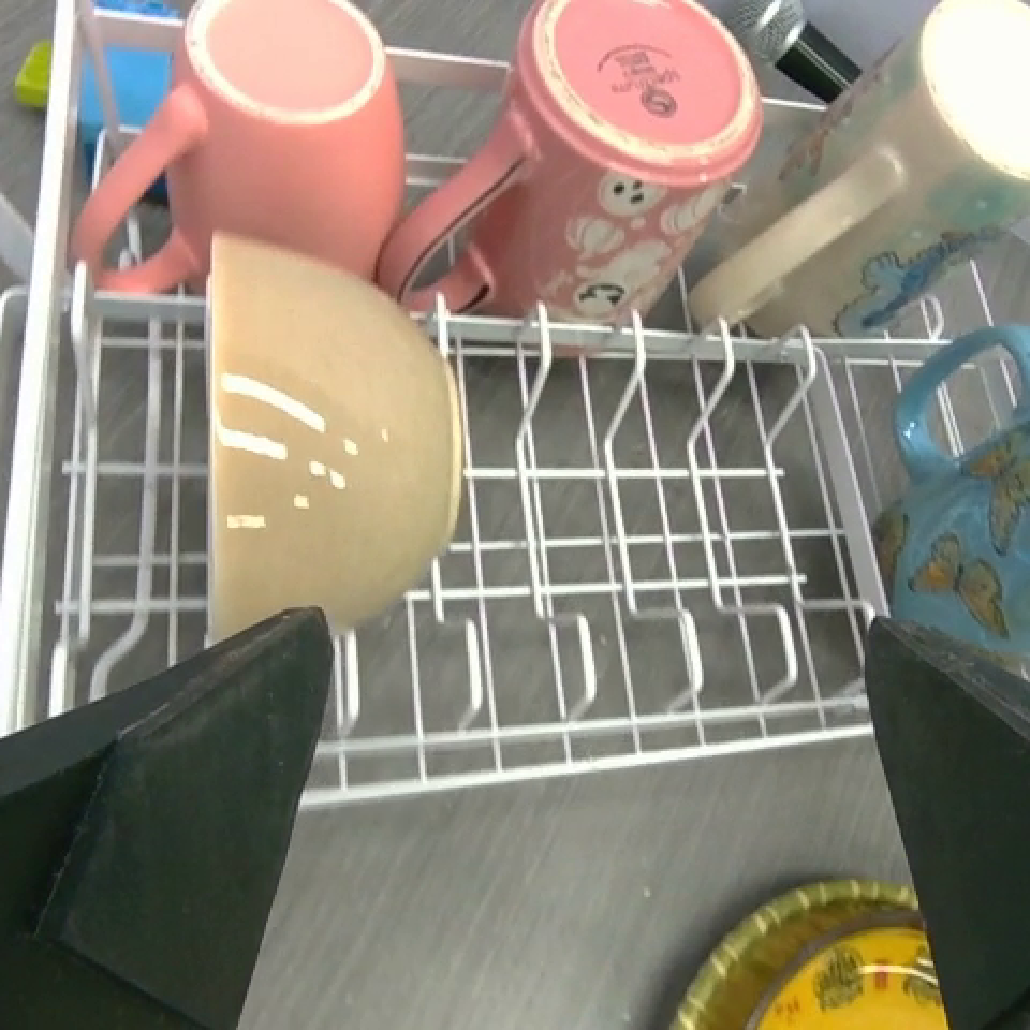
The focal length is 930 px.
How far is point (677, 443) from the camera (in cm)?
42.4
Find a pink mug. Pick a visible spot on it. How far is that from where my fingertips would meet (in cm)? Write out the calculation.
Where the fingertips would meet: at (589, 632), depth ≈ 14.9 cm
Pink mug: at (271, 138), depth ≈ 27.0 cm
Forward = object depth - fingertip depth = 27.0 - 14.9 = 12.1 cm
Right of the fingertips ≈ -9.6 cm
Down from the fingertips ≈ -13.0 cm
Total distance = √(forward² + right² + down²) = √(12.1² + (-9.6)² + (-13.0)²) = 20.2 cm
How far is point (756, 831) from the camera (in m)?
0.390
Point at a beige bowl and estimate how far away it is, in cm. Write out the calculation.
Location: (333, 391)
Opposite edges: (335, 269), (335, 625)
Size in pixels = 625 - 269 = 356 px
Actual size ≈ 9.1 cm
Distance from the camera = focal length × actual size / size in pixels = 930 × 9.1 / 356 = 23.8 cm
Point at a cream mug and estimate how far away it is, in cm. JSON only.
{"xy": [940, 149], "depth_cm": 30.6}
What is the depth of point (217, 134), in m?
0.271
